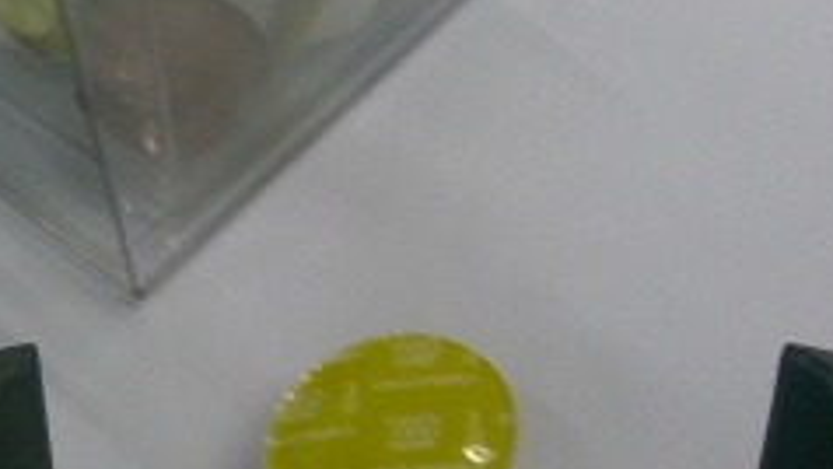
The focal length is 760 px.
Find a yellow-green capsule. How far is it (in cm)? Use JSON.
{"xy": [390, 442], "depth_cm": 15.5}
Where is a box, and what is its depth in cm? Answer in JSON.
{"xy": [120, 68], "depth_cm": 14.6}
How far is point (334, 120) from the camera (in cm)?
24.5
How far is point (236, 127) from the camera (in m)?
0.206
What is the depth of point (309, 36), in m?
0.210
